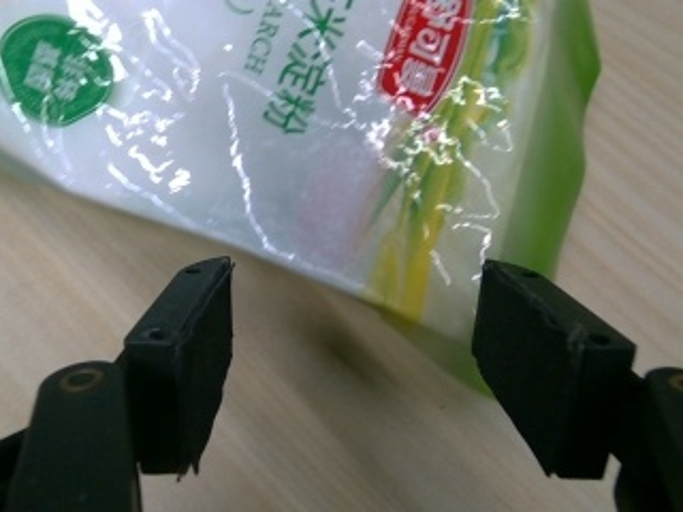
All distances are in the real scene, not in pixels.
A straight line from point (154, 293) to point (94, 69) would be 6.3 cm long.
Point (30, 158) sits 11.7 cm from the camera.
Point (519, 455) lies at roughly 13.5 cm from the camera.
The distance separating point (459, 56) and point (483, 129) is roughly 2.0 cm.
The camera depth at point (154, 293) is 13.3 cm.
